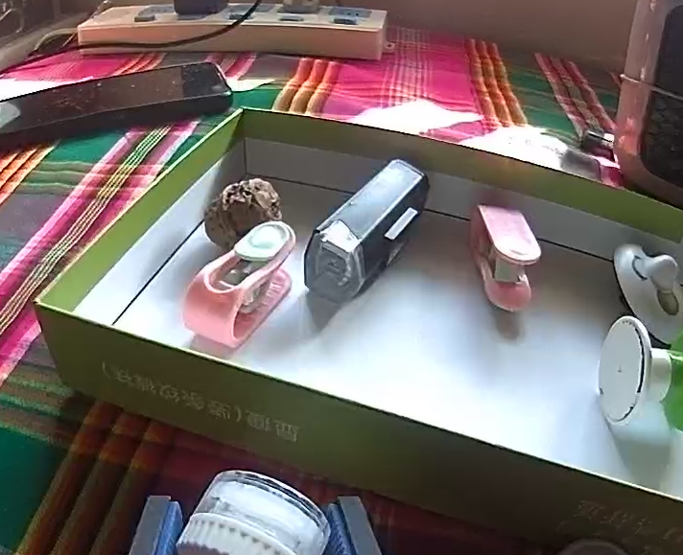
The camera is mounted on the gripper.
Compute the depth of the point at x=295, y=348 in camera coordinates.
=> around 7.4 in
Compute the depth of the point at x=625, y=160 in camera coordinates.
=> around 11.6 in
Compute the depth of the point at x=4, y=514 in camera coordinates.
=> around 5.2 in
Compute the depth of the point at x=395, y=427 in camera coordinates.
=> around 5.1 in
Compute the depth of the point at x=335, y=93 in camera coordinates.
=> around 14.2 in
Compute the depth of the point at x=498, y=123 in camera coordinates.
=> around 13.8 in
